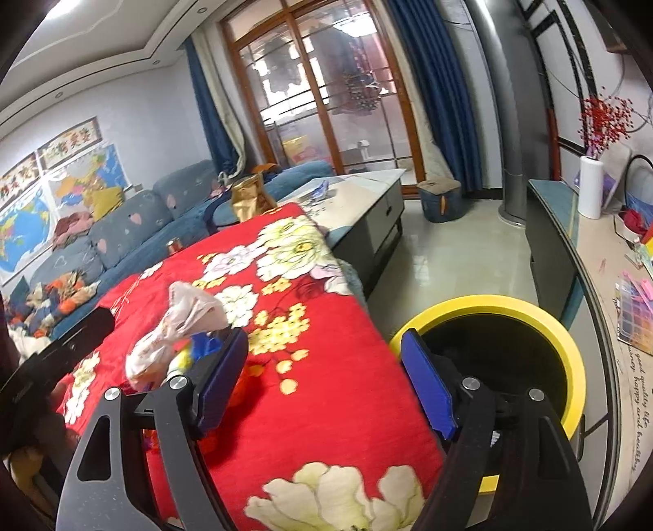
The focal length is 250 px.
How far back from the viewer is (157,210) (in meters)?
2.24

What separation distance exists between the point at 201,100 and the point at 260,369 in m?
3.04

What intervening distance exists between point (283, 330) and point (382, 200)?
104.3cm

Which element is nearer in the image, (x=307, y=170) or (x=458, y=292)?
(x=458, y=292)

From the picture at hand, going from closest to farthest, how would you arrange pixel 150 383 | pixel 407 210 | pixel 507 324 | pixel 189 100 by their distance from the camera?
1. pixel 150 383
2. pixel 507 324
3. pixel 407 210
4. pixel 189 100

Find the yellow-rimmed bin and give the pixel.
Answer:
(567, 347)

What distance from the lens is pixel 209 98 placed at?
2.12 meters

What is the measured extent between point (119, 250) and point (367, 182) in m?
2.35

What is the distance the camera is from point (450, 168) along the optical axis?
157.3 centimetres

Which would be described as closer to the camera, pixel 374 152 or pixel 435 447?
pixel 435 447

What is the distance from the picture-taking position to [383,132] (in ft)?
6.59

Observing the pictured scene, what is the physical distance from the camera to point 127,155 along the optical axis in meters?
2.08

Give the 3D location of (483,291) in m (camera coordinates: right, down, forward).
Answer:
(0.724, 0.106, 0.970)

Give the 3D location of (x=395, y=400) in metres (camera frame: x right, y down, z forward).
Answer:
(0.060, 0.111, 0.183)

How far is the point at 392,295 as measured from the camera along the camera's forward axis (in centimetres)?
115.4

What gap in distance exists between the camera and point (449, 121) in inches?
53.55

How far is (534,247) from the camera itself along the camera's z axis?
78.2cm

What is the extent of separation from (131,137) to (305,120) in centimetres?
217.2
